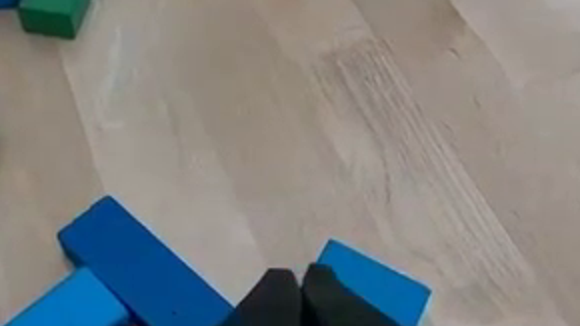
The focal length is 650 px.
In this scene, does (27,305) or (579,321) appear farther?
(579,321)

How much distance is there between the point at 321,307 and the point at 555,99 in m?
0.248

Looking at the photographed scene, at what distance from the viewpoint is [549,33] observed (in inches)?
12.81

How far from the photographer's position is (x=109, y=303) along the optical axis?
20.5 centimetres

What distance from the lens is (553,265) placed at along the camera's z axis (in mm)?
253

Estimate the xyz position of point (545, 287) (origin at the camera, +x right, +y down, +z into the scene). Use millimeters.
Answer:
(94, 47, 248)

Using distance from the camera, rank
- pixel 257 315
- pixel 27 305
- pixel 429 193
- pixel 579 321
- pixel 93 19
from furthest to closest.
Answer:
pixel 93 19, pixel 429 193, pixel 579 321, pixel 27 305, pixel 257 315

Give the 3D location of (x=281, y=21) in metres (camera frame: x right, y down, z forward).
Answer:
(-0.005, -0.066, 0.307)

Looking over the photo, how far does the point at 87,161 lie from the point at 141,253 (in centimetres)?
5.4

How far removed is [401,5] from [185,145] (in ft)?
0.441

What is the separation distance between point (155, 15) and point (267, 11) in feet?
0.173

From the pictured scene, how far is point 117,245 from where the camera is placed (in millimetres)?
217

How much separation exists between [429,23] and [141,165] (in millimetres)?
157

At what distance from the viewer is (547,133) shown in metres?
0.290

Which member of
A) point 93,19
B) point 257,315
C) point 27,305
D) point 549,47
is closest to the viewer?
point 257,315

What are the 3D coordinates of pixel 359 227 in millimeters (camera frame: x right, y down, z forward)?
(26, 25, 251)

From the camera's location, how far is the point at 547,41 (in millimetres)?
322

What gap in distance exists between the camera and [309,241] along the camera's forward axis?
0.245 meters

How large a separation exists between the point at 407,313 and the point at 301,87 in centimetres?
11.5

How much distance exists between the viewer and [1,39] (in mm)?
279

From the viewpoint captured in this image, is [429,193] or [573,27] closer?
[429,193]

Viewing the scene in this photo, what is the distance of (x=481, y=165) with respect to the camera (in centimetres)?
27.6

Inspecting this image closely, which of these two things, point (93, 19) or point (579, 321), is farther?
point (93, 19)
